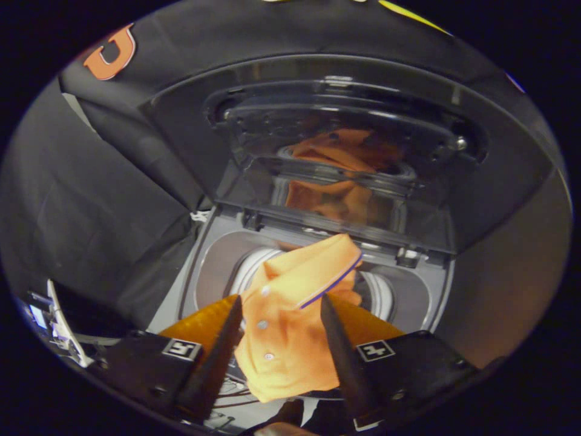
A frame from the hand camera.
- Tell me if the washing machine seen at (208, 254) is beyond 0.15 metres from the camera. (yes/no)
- Yes
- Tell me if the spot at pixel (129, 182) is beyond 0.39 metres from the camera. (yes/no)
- Yes
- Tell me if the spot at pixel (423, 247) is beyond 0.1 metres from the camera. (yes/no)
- Yes
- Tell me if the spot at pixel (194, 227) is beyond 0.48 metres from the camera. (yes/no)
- Yes
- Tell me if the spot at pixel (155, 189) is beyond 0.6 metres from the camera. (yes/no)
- Yes
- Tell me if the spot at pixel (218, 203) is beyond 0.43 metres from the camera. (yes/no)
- No
